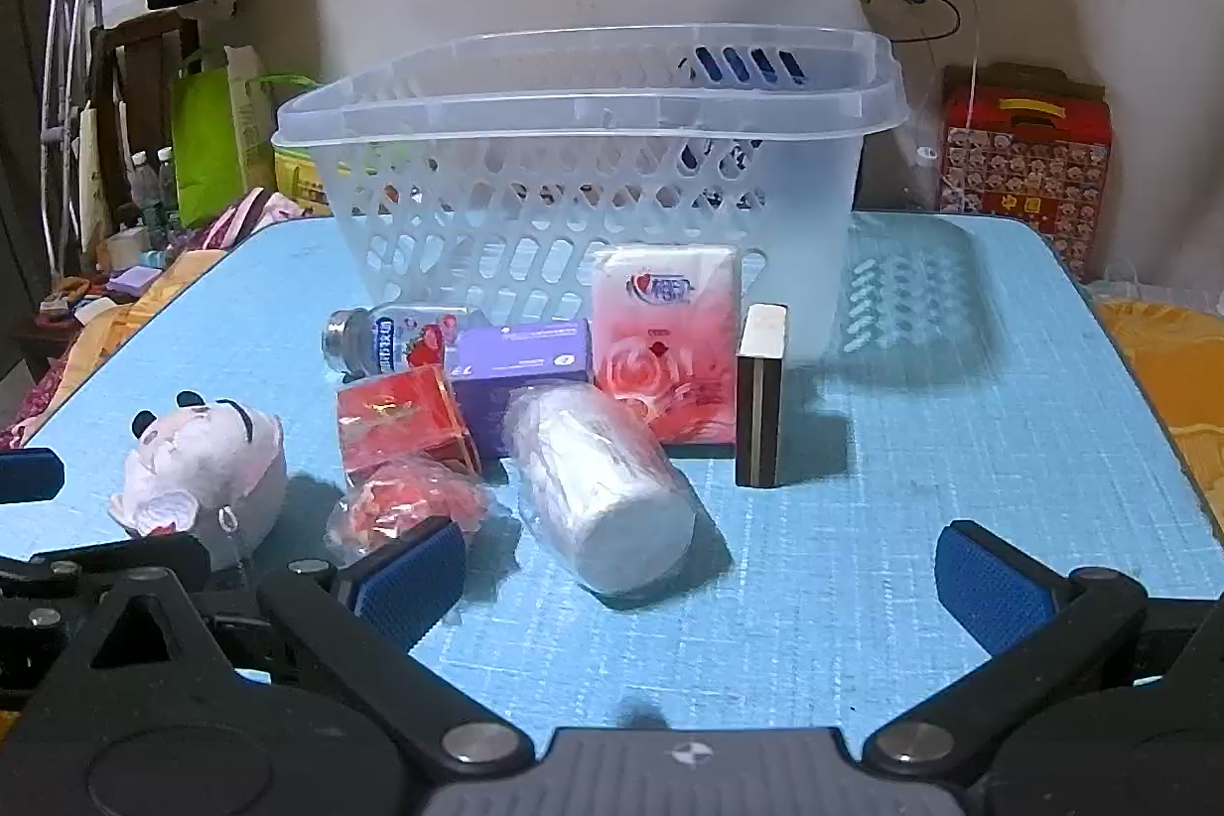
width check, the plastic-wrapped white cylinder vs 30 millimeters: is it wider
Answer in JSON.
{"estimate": true}
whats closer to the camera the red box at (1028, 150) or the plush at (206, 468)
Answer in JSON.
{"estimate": "plush"}
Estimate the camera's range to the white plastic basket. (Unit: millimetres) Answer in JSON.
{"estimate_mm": 282}
